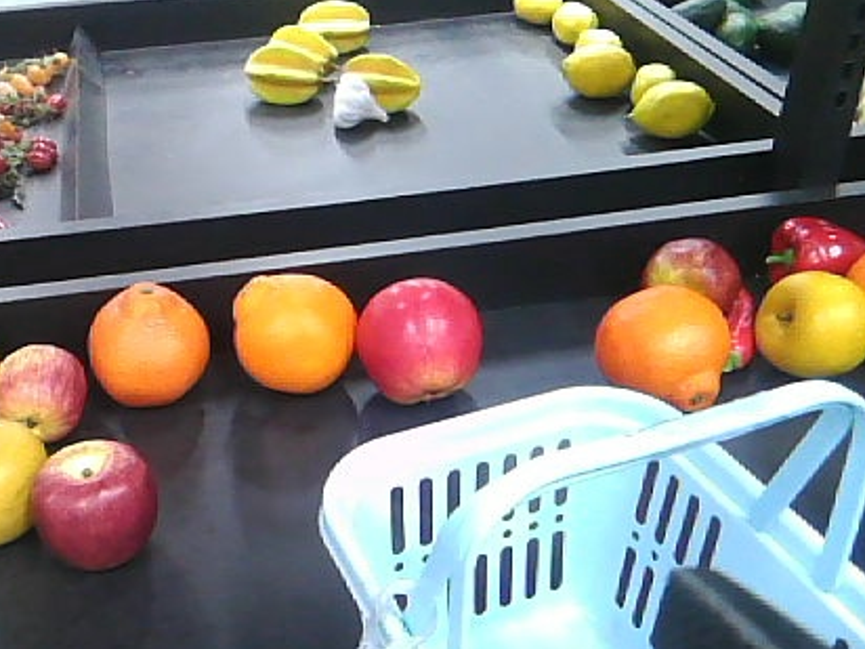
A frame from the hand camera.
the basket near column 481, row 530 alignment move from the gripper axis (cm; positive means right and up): [5, -11]
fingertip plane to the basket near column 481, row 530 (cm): 21
